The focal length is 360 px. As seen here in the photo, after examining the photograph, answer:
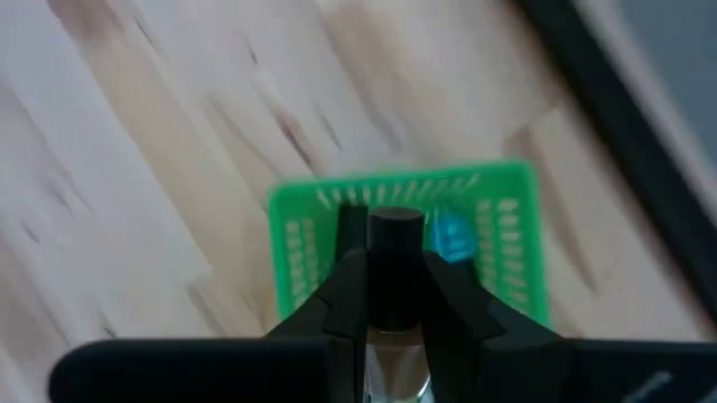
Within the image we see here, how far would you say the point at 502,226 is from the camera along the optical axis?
0.171 meters

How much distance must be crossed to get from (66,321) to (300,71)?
0.203 metres

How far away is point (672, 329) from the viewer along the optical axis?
0.668 ft

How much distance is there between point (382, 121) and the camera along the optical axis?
0.207 metres

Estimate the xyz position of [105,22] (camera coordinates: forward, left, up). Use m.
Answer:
(0.212, 0.149, 0.107)

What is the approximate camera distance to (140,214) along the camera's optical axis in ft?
0.696

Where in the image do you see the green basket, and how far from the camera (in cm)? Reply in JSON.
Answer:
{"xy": [515, 241], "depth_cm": 16.2}

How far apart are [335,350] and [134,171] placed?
0.717 ft

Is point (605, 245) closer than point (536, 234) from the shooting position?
No

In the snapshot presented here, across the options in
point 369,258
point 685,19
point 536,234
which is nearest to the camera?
point 369,258

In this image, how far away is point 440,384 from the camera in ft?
0.256

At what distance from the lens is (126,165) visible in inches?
8.35

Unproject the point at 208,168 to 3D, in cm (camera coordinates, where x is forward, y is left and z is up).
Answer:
(21.1, 8.7, 2.1)

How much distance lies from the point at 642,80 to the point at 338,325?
8.88 inches

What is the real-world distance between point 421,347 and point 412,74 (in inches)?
6.33

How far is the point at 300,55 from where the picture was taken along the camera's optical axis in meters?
0.208

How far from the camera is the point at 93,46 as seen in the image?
0.212 meters

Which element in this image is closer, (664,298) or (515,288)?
(515,288)
